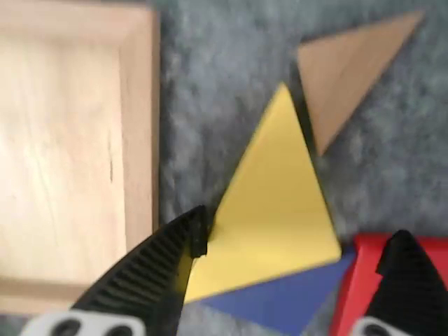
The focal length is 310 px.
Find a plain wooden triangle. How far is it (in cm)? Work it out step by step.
Location: (347, 69)
Edges: (313, 40), (372, 85)
Apparent span = sqrt((372 - 313)^2 + (85 - 40)^2) = 74 px
Actual span: about 2.2 cm
Distance = focal length * actual span / apparent span = 310 * 2.2 / 74 = 9.2 cm
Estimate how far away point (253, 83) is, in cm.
10.2
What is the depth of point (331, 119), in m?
0.10
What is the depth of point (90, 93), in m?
0.10
